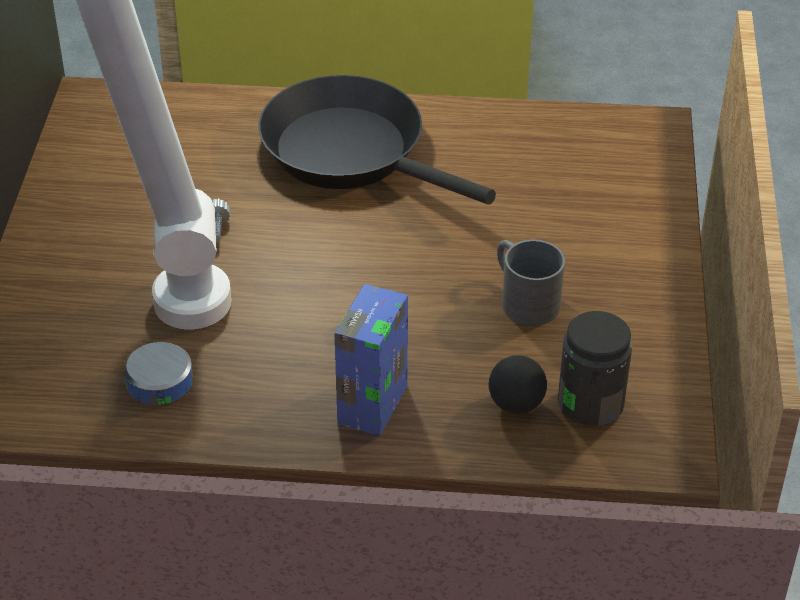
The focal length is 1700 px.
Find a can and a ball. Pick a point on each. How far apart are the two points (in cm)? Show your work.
Can: at (158, 373), depth ≈ 212.8 cm
Ball: at (517, 384), depth ≈ 207.8 cm
Difference in the image plane ≈ 44.7 cm
Depth difference = 212.8 - 207.8 = 5.0 cm
Distance = sqrt(difference in the image plane^2 + depth difference^2) = sqrt(44.7^2 + 5.0^2) = 45.0 cm
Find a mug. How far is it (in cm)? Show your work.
Location: (531, 280)
Edges: (531, 240), (531, 324)
Apparent size = 324 - 240 = 84 px
True size ≈ 11.2 cm
Distance = focal length * true size / apparent size = 1700 * 11.2 / 84 = 226.7 cm
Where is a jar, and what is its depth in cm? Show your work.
Location: (594, 368)
Edges: (589, 425), (601, 311)
Apparent size = sqrt((601 - 589)^2 + (425 - 311)^2) = 115 px
True size ≈ 14.5 cm
Distance = focal length * true size / apparent size = 1700 * 14.5 / 115 = 214.3 cm
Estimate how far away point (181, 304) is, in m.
2.219
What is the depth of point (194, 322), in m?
2.222
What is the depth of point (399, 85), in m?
3.716
